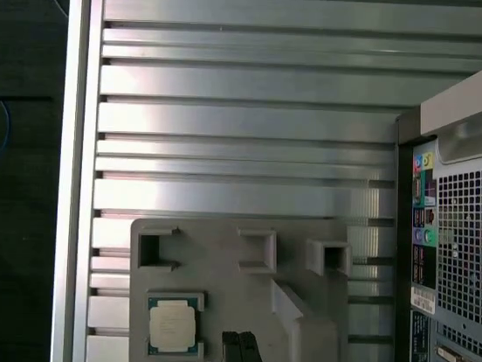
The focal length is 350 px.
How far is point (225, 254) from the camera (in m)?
0.345
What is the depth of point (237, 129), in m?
0.357
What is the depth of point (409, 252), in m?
0.337
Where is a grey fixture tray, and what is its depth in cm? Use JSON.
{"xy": [296, 301], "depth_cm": 26.7}
